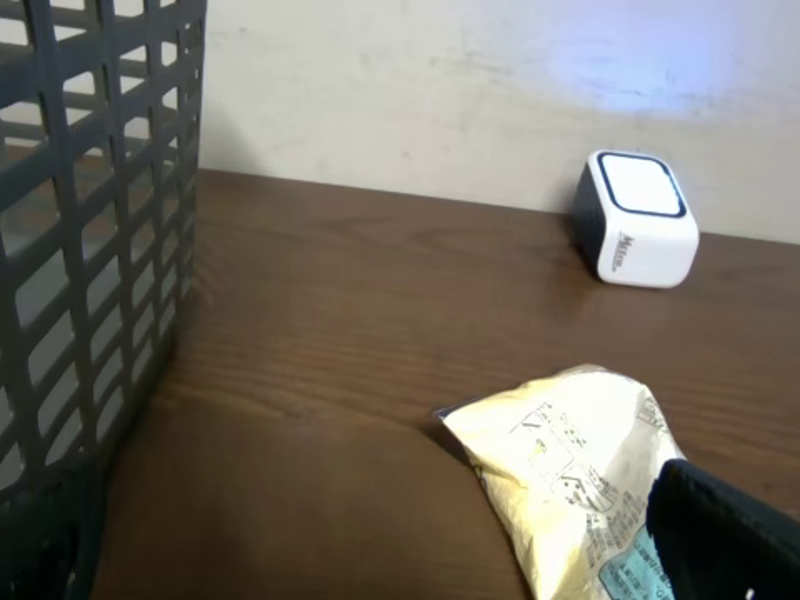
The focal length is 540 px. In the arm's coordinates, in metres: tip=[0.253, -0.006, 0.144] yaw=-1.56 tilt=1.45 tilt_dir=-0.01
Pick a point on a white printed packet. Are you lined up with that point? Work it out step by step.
White printed packet: pixel (569, 442)
Going straight down, the gripper lands: below the image
Error right in the image ≈ 0.107 m
Error up in the image ≈ 0.121 m
Image right, in the arm's axes = (cos(yaw), sin(yaw)) = (cos(-1.56), sin(-1.56)) = (0.011, -1.000)
Image up, in the arm's axes = (-sin(yaw), cos(yaw)) = (1.000, 0.011)
Move = error right * image right + error up * image up = 0.107 * (0.011, -1.000) + 0.121 * (1.000, 0.011) = (0.122, -0.106) m
Target = tip + move = (0.253, -0.006) + (0.122, -0.106) = (0.375, -0.112) m
Length of the move = sqrt(0.122^2 + (-0.106)^2) = 0.162 m
Lined up (within 0.02 m)? 0.162 >= 0.02, so no
